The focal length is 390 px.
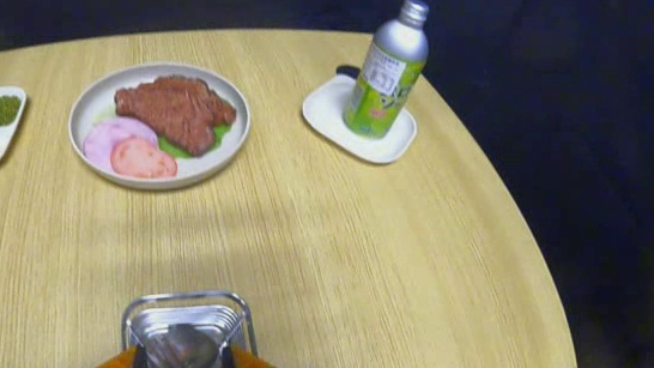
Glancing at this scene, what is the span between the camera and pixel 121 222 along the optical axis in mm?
326

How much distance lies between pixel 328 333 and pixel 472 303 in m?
0.162

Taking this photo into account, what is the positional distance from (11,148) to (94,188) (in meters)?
0.142

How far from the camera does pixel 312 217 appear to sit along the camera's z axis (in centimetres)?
38.8

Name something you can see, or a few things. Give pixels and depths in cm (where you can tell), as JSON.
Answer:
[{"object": "small white dish", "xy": [334, 120], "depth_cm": 49.0}, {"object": "wooden table", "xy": [370, 263], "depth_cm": 37.2}, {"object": "bottle", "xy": [392, 68], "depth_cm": 40.4}, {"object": "metal cutlery holder", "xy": [187, 318]}]

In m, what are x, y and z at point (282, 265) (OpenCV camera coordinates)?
(-0.038, 0.083, 0.345)

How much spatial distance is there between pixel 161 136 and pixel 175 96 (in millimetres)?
57

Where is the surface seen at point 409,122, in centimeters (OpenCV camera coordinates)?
(11.5, -9.2, 52.3)

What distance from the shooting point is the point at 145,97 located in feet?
1.307

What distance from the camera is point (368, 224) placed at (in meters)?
0.401

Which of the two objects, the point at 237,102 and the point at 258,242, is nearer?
the point at 258,242

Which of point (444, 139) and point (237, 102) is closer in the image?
point (237, 102)

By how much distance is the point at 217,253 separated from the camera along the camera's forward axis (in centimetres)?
33.5

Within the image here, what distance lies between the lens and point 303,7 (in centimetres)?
68.0

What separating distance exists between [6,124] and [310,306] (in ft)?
1.382

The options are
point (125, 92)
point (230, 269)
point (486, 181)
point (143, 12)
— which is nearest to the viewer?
point (230, 269)

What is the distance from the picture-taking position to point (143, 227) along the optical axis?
33.0 centimetres

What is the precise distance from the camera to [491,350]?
1.132 ft
